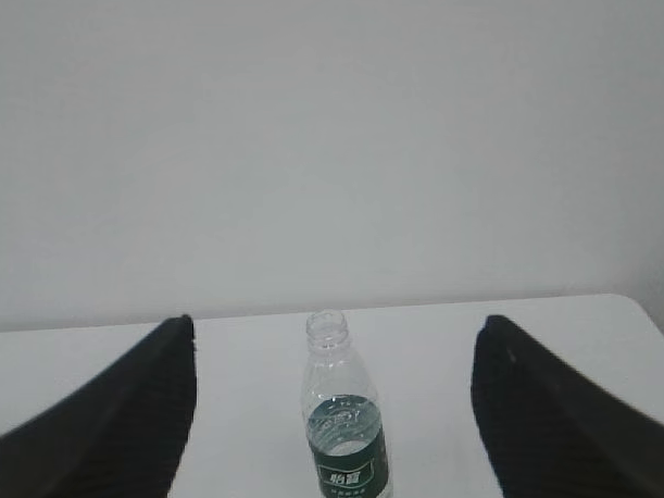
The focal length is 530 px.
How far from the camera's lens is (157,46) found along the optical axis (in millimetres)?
537

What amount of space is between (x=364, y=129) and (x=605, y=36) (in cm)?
24.8

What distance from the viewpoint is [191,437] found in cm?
53.3

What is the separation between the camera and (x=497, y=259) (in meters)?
0.650

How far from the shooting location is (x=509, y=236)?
2.070ft

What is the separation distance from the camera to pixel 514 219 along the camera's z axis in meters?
0.618

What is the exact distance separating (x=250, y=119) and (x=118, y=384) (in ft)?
1.680

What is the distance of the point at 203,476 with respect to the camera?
1.608 ft

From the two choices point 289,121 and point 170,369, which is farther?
point 289,121

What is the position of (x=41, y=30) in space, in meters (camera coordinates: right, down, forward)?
(-0.293, -0.220, 0.535)

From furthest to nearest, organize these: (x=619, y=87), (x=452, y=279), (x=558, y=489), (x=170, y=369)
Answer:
1. (x=452, y=279)
2. (x=619, y=87)
3. (x=170, y=369)
4. (x=558, y=489)

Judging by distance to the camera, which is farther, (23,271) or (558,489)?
(23,271)

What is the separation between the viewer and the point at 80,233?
2.180 feet

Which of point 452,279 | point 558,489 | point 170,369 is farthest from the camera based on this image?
point 452,279

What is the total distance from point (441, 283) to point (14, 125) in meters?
0.529

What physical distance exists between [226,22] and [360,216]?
25.6 centimetres

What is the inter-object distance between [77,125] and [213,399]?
334mm

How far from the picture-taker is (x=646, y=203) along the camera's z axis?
59.7 cm

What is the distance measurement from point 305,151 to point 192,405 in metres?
0.490

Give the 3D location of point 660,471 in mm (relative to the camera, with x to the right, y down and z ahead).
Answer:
(39, 26, 65)

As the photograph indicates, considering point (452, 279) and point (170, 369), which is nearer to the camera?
point (170, 369)

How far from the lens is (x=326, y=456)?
39.7 centimetres

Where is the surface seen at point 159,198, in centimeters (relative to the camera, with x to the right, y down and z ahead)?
(-20.4, -6.0, 63.2)
